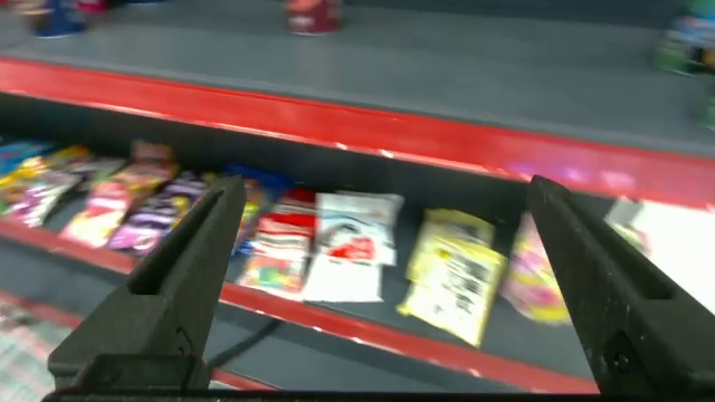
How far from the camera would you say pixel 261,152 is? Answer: About 83.2 cm.
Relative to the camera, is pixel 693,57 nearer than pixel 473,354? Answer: Yes.
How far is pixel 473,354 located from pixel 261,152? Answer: About 58.9 cm.
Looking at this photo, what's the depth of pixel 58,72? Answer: About 40.1 cm.
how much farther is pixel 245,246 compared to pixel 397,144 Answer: About 40.1 cm.
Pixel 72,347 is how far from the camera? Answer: About 6.6 cm.
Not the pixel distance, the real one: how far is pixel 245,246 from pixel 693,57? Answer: About 69.0 cm.
